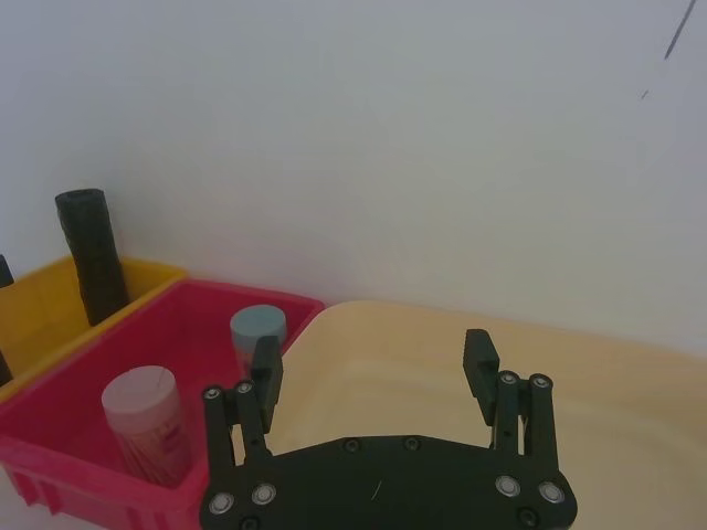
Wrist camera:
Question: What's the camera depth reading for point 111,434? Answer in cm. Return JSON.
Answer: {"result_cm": 37.3}

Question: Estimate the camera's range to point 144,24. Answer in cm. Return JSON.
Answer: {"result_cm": 40.5}

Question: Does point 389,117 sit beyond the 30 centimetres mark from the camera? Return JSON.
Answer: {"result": true}

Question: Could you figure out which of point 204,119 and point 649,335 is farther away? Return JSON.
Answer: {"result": "point 204,119"}

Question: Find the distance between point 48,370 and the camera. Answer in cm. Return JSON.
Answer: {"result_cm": 34.6}

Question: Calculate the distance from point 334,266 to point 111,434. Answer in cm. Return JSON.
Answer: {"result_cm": 25.1}

